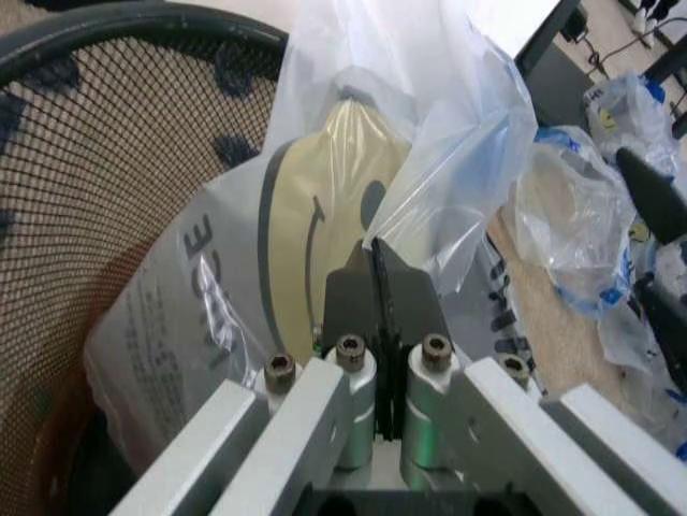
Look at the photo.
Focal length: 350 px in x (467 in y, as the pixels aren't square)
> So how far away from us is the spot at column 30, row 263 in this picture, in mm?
307 mm
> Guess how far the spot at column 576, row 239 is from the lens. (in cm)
68.3 cm
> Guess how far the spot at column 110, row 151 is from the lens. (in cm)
37.9 cm
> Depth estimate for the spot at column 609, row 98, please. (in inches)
40.4 in
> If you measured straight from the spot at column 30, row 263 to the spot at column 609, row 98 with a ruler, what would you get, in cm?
134.6 cm
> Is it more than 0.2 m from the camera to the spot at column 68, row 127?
yes
